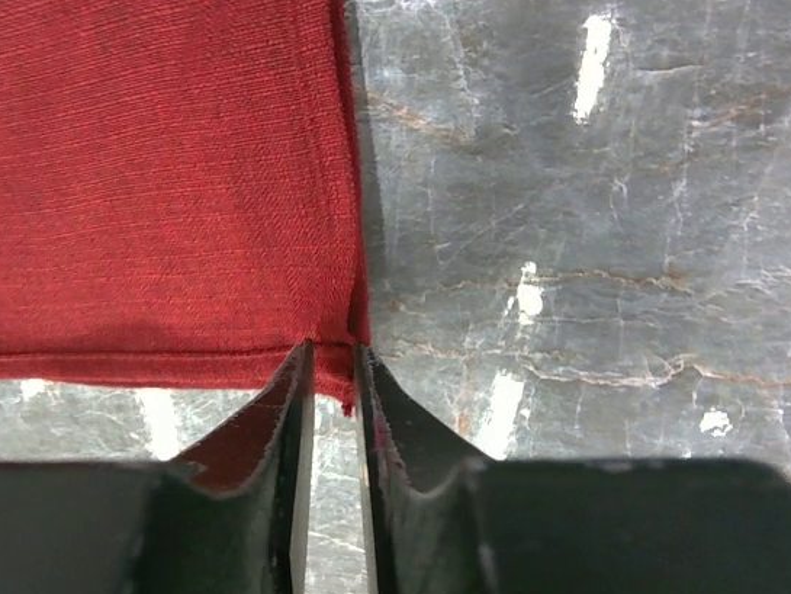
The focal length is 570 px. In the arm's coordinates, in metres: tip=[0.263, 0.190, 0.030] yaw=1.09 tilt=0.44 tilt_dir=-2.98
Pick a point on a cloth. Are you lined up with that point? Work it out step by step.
Cloth: pixel (119, 183)
Spot straight below the gripper: (348, 327)
Gap right in the picture ≈ -0.065 m
Gap up in the picture ≈ 0.037 m
Picture right, in the arm's axes = (cos(yaw), sin(yaw)) = (cos(1.09), sin(1.09)) = (0.462, 0.887)
Picture up, in the arm's axes = (-sin(yaw), cos(yaw)) = (-0.887, 0.462)
Move = gap right × picture right + gap up × picture up = -0.065 × (0.462, 0.887) + 0.037 × (-0.887, 0.462) = (-0.063, -0.041) m
New position = tip + move = (0.263, 0.190) + (-0.063, -0.041) = (0.200, 0.149) m
Distance to move = √((-0.063)² + (-0.041)²) = 0.075 m
Lined up (within 0.02 m)? 0.075 ≥ 0.02, so no
